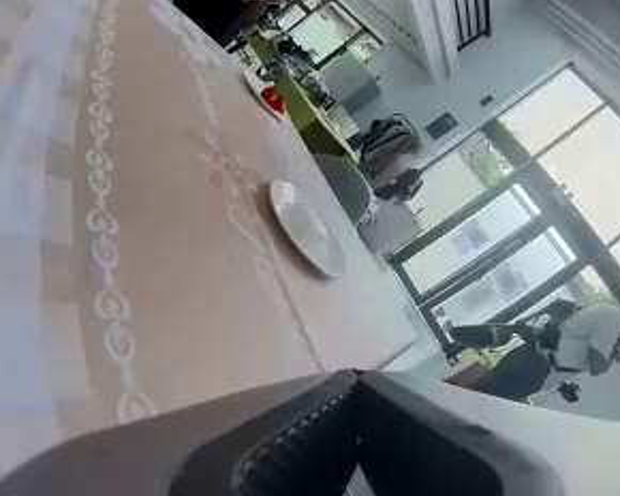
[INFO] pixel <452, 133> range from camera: 13.3 ft
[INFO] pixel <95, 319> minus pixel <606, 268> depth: -9.8 ft
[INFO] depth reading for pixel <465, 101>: 13.2 ft
